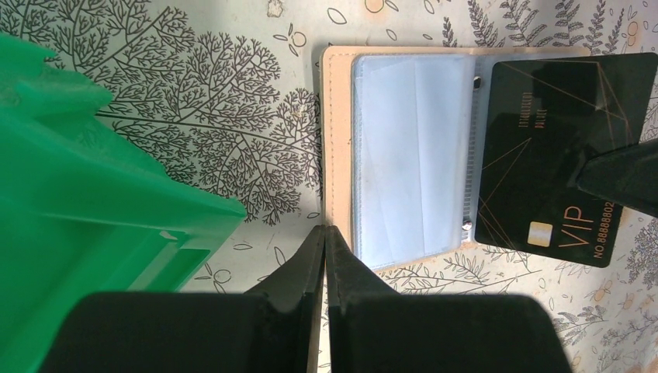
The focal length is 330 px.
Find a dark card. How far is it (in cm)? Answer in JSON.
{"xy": [567, 102], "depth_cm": 13.7}
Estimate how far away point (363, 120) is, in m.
0.143
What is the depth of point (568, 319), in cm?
24.9
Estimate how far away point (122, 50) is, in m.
0.108
